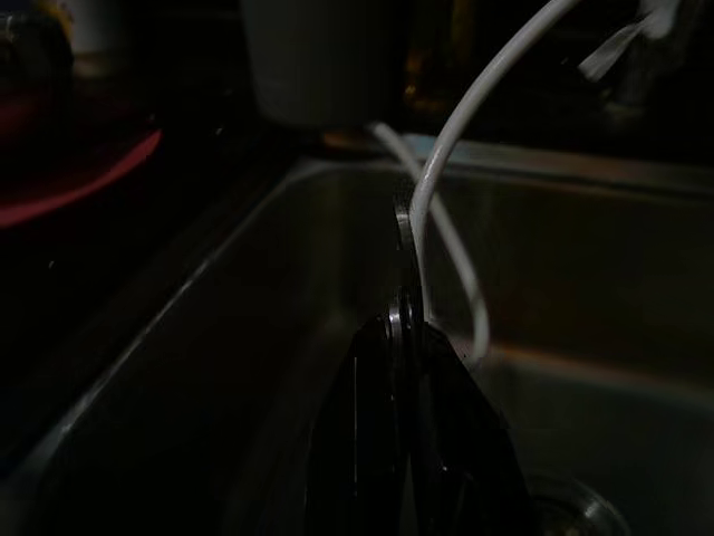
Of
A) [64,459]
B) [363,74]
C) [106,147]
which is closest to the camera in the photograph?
[64,459]

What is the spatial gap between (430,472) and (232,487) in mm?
283

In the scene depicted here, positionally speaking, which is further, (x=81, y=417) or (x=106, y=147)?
(x=106, y=147)

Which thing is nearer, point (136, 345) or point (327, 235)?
point (136, 345)

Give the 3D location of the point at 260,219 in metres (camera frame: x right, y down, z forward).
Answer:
(-0.068, -0.027, 0.311)

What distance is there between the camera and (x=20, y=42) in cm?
22.5

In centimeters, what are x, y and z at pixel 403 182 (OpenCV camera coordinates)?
(3.6, -6.1, 36.0)

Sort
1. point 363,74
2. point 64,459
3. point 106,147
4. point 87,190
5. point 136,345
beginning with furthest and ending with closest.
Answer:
point 363,74 → point 106,147 → point 87,190 → point 136,345 → point 64,459

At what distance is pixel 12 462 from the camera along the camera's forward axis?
15.7cm

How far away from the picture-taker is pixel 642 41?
30.9 centimetres

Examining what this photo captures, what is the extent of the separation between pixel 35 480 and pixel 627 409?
40.7cm

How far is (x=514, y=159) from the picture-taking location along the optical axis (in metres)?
0.34

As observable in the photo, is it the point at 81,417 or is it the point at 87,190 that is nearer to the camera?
the point at 81,417

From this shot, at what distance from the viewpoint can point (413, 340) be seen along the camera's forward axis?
87mm

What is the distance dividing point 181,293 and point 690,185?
34.6 cm

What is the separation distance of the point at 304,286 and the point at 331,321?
5.8cm

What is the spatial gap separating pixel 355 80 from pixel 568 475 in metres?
0.34

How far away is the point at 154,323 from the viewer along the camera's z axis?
21.8cm

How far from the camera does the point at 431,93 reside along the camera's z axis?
14.46 inches

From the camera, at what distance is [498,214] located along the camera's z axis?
351 millimetres

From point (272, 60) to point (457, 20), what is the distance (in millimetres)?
140

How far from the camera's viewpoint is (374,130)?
0.35 metres

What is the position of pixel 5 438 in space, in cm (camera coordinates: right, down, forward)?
(-12.5, 6.3, 15.8)
